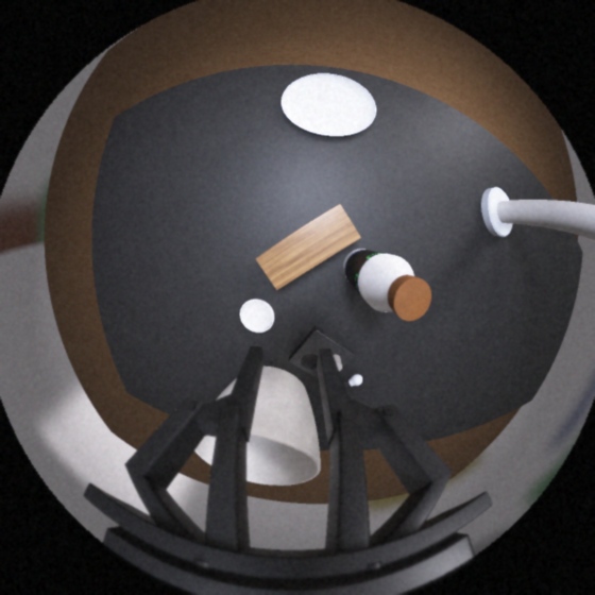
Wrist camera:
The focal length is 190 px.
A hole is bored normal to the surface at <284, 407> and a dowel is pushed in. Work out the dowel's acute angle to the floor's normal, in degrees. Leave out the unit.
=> 83
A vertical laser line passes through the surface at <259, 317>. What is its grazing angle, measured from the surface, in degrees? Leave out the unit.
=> 90
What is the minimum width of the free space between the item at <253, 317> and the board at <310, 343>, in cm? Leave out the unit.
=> 5
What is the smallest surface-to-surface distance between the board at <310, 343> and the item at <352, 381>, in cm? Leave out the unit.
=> 3
